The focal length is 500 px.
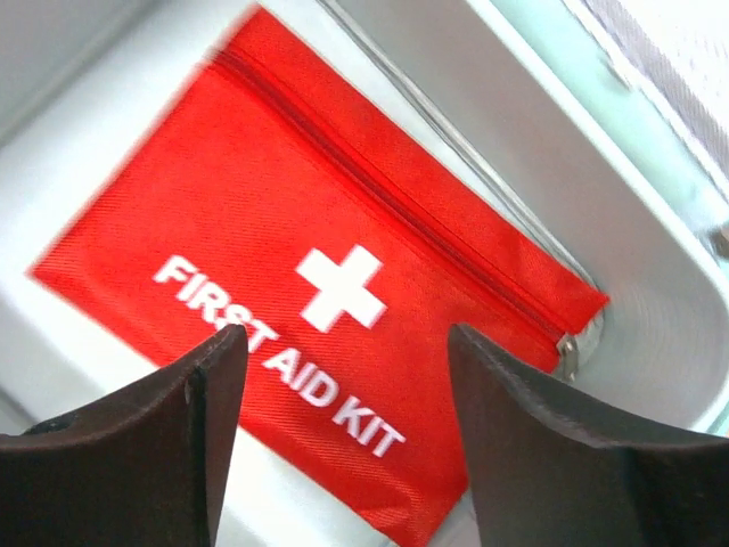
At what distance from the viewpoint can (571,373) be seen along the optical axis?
8.39 inches

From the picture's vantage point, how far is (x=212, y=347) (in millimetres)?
119

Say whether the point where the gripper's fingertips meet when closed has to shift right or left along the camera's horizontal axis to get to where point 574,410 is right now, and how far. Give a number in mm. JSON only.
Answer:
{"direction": "right", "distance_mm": 40}

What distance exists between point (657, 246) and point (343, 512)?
6.30 inches

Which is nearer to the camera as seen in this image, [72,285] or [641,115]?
[641,115]

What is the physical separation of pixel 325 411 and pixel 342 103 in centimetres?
12.0

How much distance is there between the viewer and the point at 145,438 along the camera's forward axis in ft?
0.243

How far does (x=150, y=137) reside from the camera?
186mm

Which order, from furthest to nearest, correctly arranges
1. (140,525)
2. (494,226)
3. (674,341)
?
(494,226) → (674,341) → (140,525)

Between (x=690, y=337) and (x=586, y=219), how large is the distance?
0.053 metres

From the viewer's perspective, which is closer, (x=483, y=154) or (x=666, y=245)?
(x=666, y=245)

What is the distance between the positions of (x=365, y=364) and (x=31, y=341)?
0.436 feet

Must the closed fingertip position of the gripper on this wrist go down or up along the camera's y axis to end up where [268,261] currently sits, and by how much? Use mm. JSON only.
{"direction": "up", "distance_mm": 22}

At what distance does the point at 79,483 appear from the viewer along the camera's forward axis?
56 mm

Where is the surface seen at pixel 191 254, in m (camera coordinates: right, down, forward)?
(-0.065, -0.007, 0.184)

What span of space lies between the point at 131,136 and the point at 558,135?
161 millimetres

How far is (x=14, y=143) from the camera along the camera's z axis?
192 mm

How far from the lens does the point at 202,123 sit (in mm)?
186

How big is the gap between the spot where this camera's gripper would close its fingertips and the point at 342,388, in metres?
0.048

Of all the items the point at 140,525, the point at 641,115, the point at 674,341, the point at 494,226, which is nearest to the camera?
the point at 140,525

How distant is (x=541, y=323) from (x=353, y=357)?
0.253 feet

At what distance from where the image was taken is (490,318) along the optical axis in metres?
0.197

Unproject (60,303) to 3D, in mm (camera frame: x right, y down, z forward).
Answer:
(-122, 12, 194)

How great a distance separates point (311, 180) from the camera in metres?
0.191

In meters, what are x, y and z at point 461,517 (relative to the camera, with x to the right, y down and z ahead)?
(0.039, 0.099, 0.199)

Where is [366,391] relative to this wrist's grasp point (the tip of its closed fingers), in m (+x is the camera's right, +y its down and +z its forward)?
(0.006, 0.028, 0.041)

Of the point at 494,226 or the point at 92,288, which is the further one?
the point at 494,226
